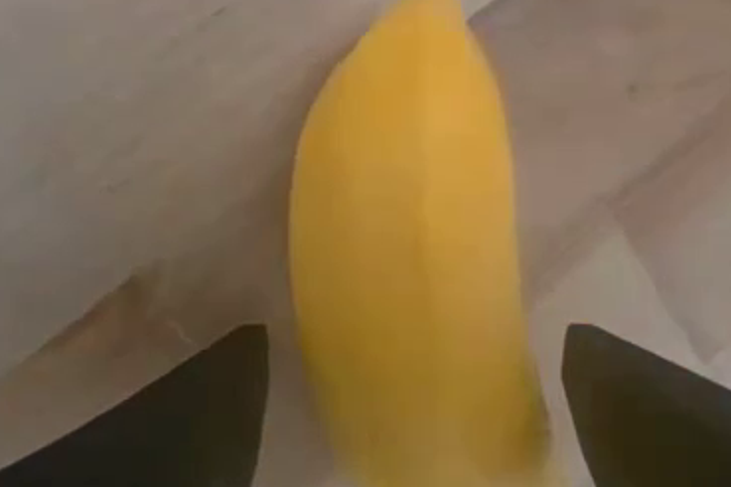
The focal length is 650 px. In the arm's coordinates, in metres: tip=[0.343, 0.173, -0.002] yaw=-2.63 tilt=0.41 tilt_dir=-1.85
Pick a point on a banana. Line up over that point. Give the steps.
Banana: at (418, 271)
Where the gripper would land: (426, 343)
Error right in the picture ≈ -0.011 m
Error up in the picture ≈ 0.015 m
Picture right, in the arm's axes = (cos(yaw), sin(yaw)) = (cos(-2.63), sin(-2.63)) = (-0.872, -0.490)
Picture up, in the arm's axes = (-sin(yaw), cos(yaw)) = (0.490, -0.872)
Move = error right × picture right + error up × picture up = -0.011 × (-0.872, -0.490) + 0.015 × (0.490, -0.872) = (0.017, -0.008) m
Goal = tip + move = (0.343, 0.173) + (0.017, -0.008) = (0.360, 0.165) m
Distance to move = √(0.017² + (-0.008)²) = 0.019 m
Lined up already (within 0.02 m)? 0.019 < 0.02, so yes
